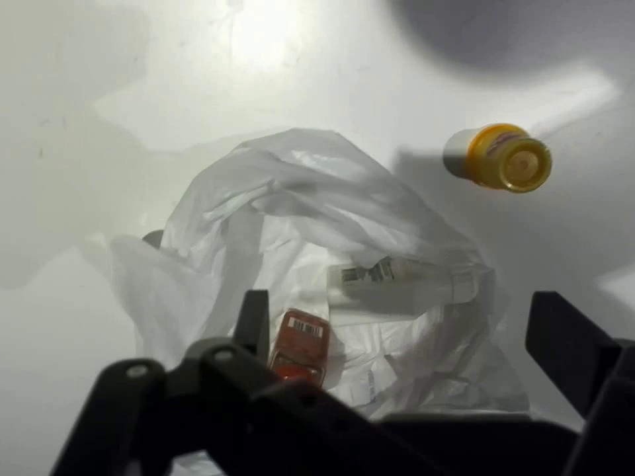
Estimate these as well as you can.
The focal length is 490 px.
Q: Looking at this photo, what's the depth of the white plastic bag seen at (313, 181) (millimetres)?
A: 366
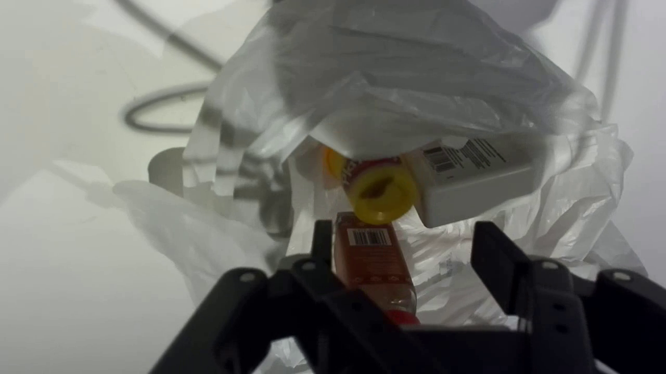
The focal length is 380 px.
Q: Looking at this photo, what's the depth of the spot at (151, 288) (millimetres)?
A: 333
